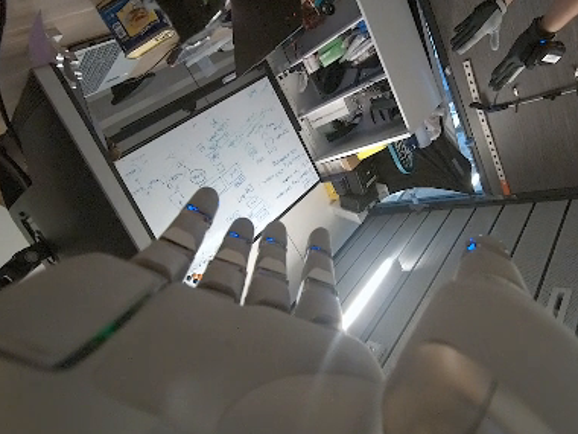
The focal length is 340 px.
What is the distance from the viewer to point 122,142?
5.936ft

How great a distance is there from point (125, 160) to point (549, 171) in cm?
227.4

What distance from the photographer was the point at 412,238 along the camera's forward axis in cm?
229.4

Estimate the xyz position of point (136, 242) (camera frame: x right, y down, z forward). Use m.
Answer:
(-0.195, 0.032, 0.475)

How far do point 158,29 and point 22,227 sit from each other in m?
0.436

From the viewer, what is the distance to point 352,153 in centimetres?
211.3

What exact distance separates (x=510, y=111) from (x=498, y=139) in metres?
0.170

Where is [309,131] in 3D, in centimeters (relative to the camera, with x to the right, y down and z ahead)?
(15.7, -55.1, 237.8)

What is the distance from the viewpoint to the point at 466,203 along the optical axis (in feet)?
7.280

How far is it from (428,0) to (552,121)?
912 millimetres

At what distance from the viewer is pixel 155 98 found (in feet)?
6.141

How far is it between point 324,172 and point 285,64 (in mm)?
722

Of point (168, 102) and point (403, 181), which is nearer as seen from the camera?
point (168, 102)

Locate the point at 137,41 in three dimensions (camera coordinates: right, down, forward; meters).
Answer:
(-0.267, -0.292, 0.665)

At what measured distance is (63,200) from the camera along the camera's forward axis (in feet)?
1.756

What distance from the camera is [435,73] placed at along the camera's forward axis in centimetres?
190.6

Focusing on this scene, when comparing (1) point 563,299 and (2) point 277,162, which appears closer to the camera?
(1) point 563,299

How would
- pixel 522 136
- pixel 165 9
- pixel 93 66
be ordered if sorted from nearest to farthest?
1. pixel 165 9
2. pixel 93 66
3. pixel 522 136

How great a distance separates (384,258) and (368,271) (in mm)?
146

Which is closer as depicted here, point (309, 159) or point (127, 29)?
point (127, 29)

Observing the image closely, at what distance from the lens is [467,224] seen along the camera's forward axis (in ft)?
6.706

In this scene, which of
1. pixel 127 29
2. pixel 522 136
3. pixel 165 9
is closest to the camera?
pixel 165 9

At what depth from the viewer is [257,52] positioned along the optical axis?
2.614 ft
